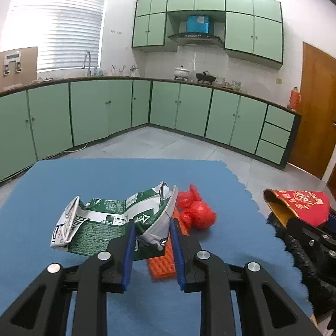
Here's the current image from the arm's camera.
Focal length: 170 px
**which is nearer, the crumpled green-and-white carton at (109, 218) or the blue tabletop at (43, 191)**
The crumpled green-and-white carton.

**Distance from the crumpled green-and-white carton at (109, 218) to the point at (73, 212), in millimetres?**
Approx. 35 mm.

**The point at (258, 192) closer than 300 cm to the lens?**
Yes.

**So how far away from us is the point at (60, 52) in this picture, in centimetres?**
Approx. 133.0 cm.

